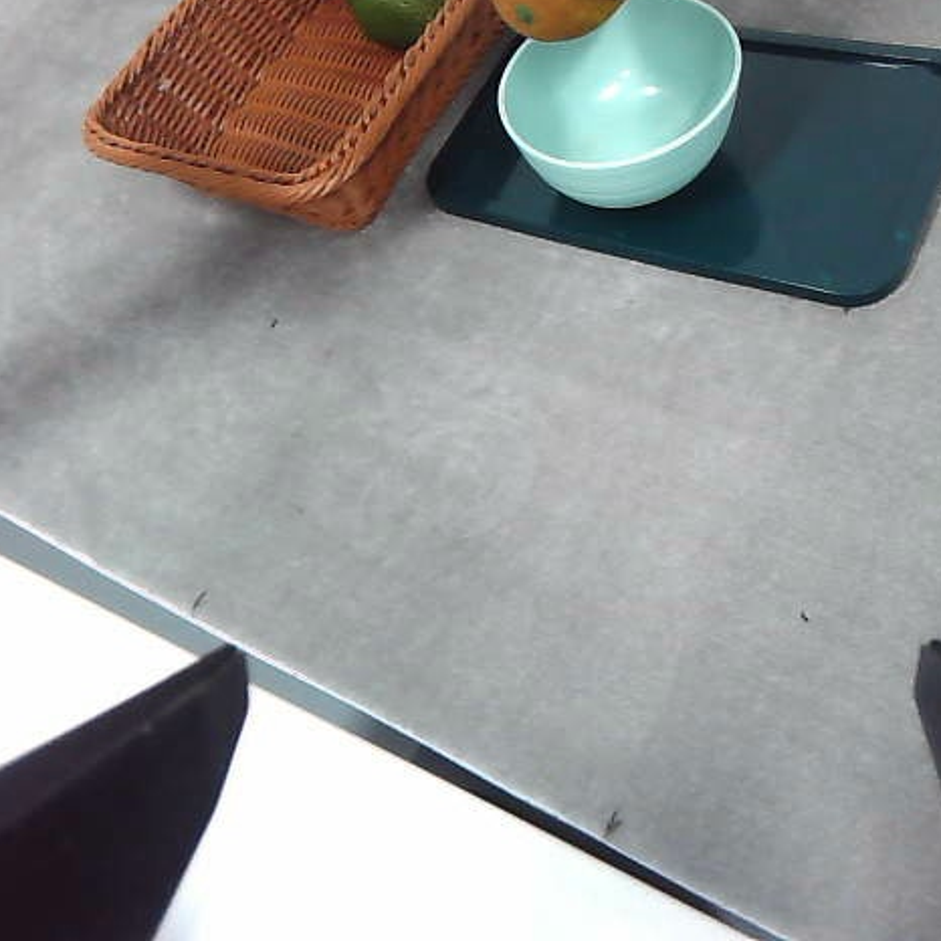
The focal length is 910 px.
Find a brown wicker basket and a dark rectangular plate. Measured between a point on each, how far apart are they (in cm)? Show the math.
Brown wicker basket: at (257, 97), depth ≈ 58.3 cm
Dark rectangular plate: at (814, 198), depth ≈ 45.1 cm
Difference in the image plane ≈ 33.7 cm
Depth difference = 58.3 - 45.1 = 13.2 cm
Straight-line distance = √(difference in the image plane² + depth difference²) = √(33.7² + 13.2²) = 36.2 cm
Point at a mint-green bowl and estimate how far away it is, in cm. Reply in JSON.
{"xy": [616, 112], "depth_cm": 49.8}
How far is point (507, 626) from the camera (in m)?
0.385
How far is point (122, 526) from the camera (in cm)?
45.6
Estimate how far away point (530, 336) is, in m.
0.456
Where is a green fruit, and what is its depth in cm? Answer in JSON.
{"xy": [392, 3], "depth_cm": 52.5}
